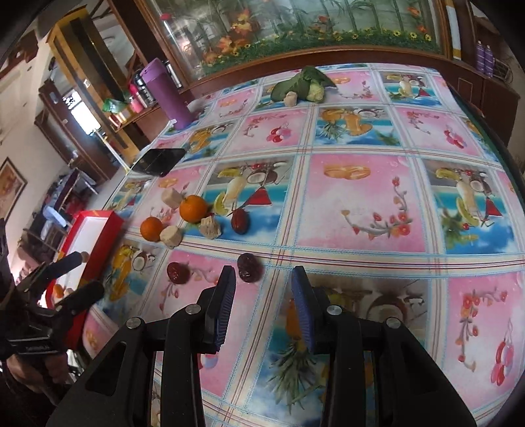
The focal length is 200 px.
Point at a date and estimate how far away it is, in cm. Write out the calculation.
Location: (249, 268)
Edges: (250, 253), (250, 282)
Size in pixels = 282 - 253 = 29 px
Physical size ~ 2.6 cm
Depth = focal length * physical size / size in pixels = 200 * 2.6 / 29 = 17.9 cm
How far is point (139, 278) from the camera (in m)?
0.223
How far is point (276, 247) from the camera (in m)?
0.187
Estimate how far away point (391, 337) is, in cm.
5.6
